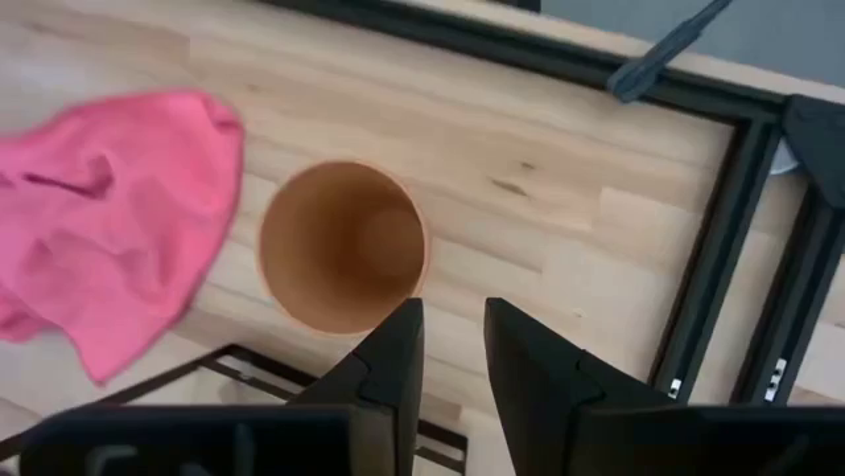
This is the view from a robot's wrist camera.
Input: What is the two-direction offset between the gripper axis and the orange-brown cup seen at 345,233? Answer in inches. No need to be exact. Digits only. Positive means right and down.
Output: -3, 2
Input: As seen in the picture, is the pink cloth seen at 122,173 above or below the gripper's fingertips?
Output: above
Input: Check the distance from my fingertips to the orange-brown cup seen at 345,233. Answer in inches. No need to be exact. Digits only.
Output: 8
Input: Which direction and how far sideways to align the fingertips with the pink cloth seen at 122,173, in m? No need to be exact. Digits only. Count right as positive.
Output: -0.23
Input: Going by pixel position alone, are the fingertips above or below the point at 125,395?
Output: above
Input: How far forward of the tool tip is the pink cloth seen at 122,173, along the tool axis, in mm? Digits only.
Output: 217
